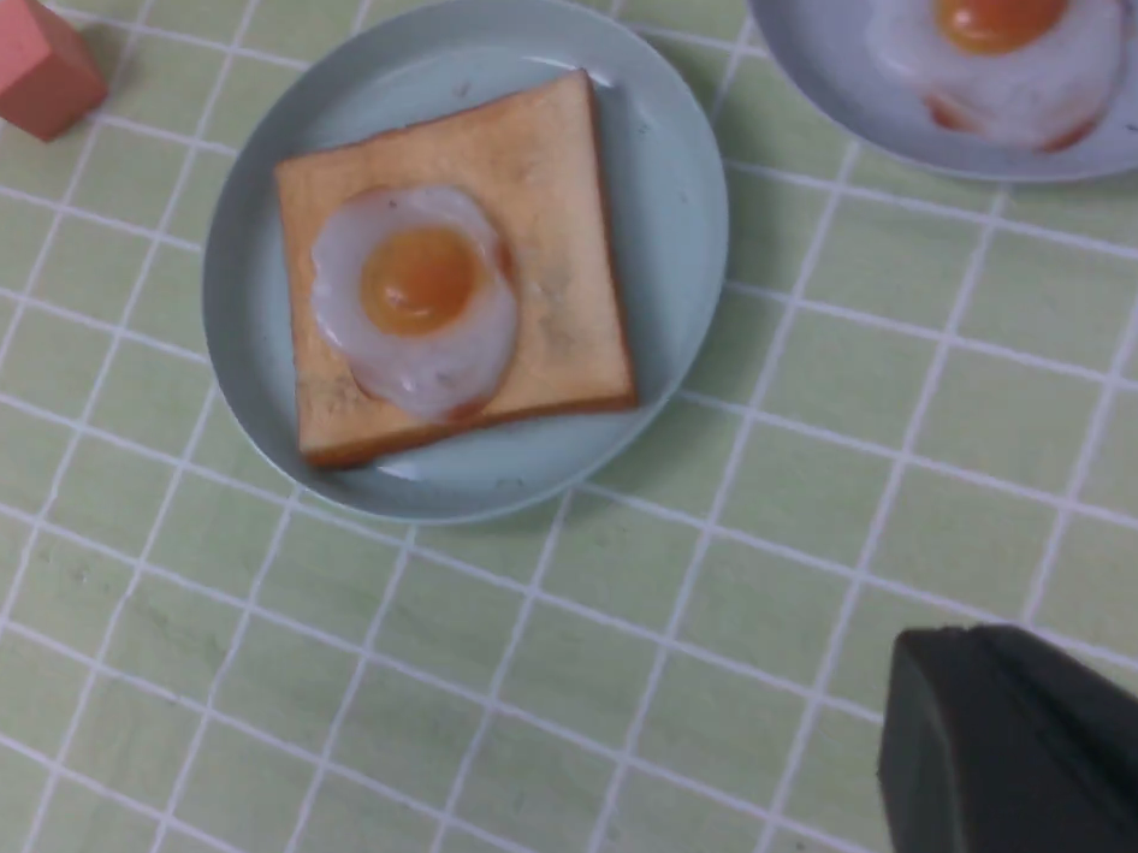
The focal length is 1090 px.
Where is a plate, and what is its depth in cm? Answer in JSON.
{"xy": [467, 51], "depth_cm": 39.5}
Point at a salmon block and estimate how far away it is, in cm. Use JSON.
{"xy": [23, 53], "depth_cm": 41.2}
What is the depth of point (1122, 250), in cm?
33.0
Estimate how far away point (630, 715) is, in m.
0.347
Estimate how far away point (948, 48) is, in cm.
34.6
